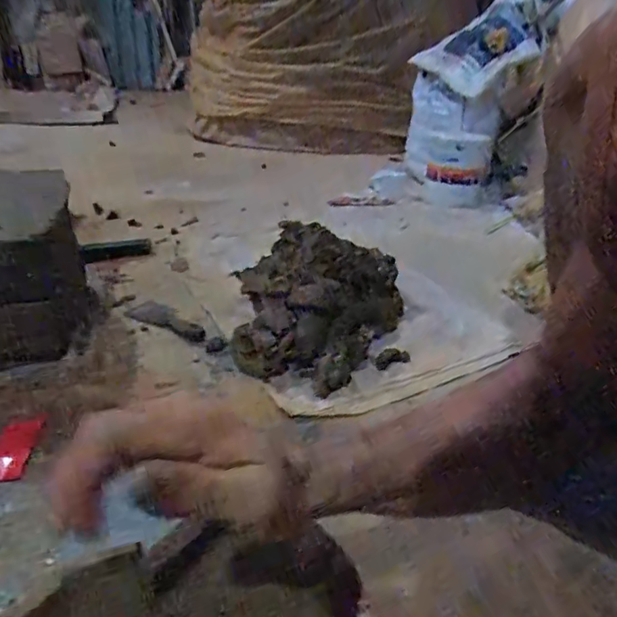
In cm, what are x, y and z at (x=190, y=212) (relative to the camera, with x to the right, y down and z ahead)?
(-31.5, -25.5, 143.9)

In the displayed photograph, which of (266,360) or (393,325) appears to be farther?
(393,325)

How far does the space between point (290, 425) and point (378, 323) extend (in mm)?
273

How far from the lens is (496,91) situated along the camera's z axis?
1.507 meters

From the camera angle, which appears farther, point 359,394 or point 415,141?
point 415,141

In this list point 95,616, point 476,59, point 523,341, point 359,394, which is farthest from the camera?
point 476,59

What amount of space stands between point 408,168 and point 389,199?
11.4 centimetres

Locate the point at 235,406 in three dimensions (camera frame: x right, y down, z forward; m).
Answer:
(-0.102, 0.138, 0.760)

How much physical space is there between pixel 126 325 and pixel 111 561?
24.97 inches

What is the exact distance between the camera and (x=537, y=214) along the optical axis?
54.33 inches

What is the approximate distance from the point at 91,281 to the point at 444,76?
3.617 ft

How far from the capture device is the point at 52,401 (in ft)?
2.384

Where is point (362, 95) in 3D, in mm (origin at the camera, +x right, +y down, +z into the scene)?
(204, -796, 2022)

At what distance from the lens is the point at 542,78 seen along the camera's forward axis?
1569mm

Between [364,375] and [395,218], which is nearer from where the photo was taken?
[364,375]

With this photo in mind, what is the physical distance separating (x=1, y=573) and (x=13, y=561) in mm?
14

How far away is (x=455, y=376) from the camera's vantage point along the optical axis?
834 mm

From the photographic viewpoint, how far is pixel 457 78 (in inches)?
58.62

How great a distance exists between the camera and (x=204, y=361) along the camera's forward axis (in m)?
0.852

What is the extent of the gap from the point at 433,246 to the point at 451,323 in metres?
0.597

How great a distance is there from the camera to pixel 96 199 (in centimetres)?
137.0

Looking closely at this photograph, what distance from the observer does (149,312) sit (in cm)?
97.2

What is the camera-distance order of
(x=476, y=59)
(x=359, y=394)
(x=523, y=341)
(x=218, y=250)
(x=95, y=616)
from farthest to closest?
(x=476, y=59), (x=218, y=250), (x=523, y=341), (x=359, y=394), (x=95, y=616)
